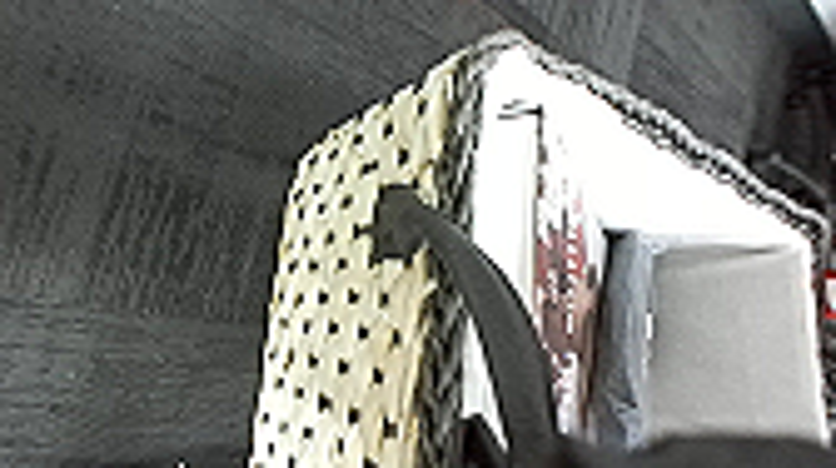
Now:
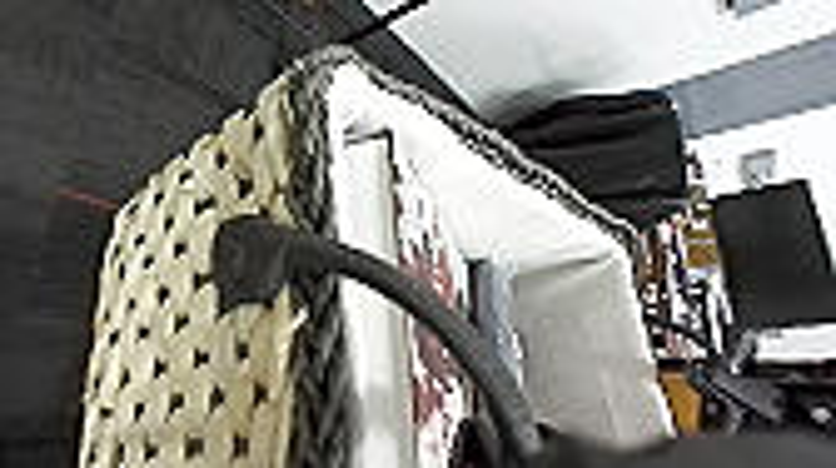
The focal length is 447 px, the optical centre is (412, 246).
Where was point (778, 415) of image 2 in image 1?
out of view
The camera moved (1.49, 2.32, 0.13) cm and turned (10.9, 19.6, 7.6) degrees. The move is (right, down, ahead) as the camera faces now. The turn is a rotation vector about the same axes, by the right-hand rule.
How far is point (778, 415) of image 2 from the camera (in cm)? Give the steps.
Same point in image 1: out of view, so can't triangulate
Estimated depth ≈ 33.9 cm
